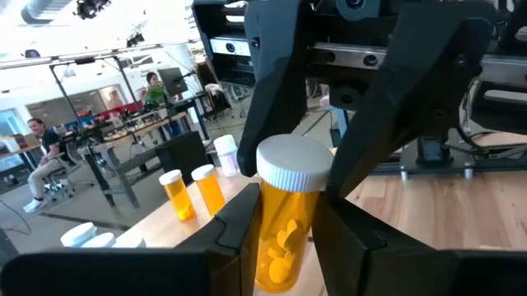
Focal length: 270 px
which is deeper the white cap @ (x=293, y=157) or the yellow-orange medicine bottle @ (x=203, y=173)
the yellow-orange medicine bottle
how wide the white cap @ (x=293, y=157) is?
1.0 in
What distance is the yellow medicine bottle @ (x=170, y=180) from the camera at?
12.7 in
